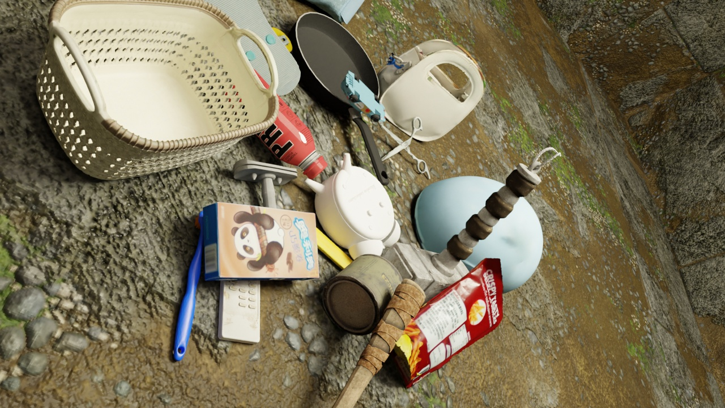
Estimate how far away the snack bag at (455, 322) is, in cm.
77.1
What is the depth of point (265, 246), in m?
0.621
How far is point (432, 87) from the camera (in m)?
0.997
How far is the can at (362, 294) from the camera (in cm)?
71.6
